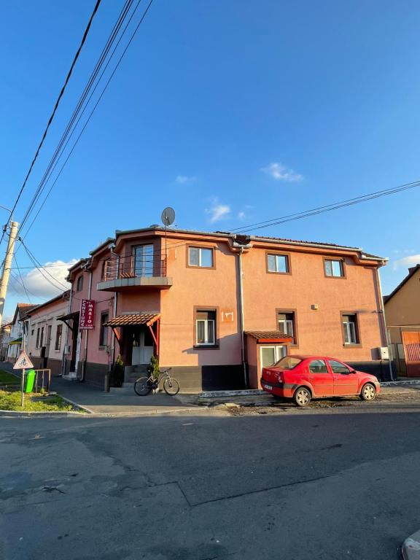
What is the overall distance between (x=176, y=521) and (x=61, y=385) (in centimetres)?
1589

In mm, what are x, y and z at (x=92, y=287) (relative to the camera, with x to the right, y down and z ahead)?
(-6716, 439, 19188)

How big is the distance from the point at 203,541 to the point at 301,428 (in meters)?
5.15

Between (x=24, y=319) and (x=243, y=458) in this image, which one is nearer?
(x=243, y=458)

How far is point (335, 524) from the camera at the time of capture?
364cm

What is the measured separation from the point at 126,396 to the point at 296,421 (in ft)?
23.6

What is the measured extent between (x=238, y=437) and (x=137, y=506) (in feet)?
11.4

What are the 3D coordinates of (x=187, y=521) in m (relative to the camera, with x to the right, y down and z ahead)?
(-0.25, 2.68, 3.70)

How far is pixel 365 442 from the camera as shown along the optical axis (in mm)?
6645

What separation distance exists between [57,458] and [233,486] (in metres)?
3.37

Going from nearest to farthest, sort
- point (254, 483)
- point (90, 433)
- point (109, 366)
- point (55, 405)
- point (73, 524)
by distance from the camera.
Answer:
point (73, 524) → point (254, 483) → point (90, 433) → point (55, 405) → point (109, 366)

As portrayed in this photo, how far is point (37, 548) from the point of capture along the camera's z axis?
326 centimetres

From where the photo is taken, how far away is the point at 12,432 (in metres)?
8.13

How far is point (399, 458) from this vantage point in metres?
5.73

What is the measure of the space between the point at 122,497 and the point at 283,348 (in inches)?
478

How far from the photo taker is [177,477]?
498cm

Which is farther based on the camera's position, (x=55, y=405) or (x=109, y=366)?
(x=109, y=366)

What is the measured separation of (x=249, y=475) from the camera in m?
5.07

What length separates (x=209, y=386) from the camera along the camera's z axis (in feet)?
48.3

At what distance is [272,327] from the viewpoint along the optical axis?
16.6m

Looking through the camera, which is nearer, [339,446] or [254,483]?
[254,483]

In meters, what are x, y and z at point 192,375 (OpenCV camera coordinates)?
(-0.78, 4.16, 14.60)

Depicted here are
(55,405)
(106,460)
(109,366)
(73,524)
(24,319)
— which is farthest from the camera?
(24,319)
